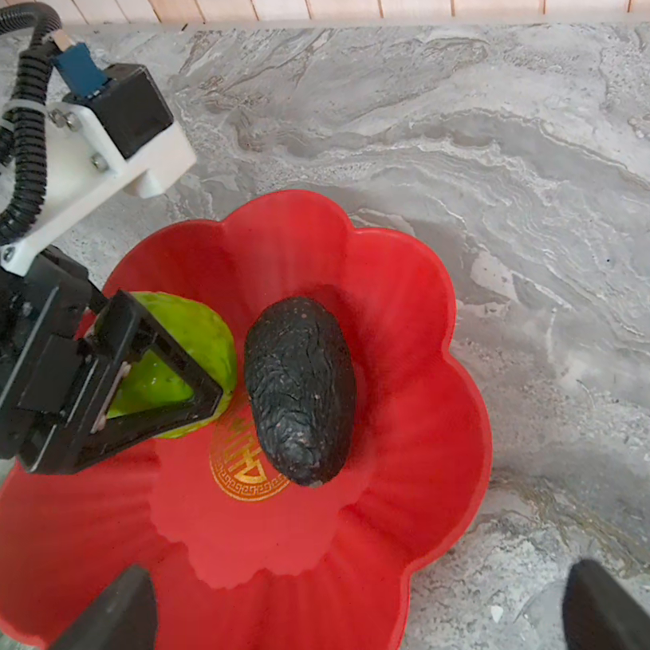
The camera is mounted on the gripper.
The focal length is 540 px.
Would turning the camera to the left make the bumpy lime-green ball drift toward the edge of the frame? no
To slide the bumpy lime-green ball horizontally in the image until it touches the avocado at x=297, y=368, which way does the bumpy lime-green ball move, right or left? right
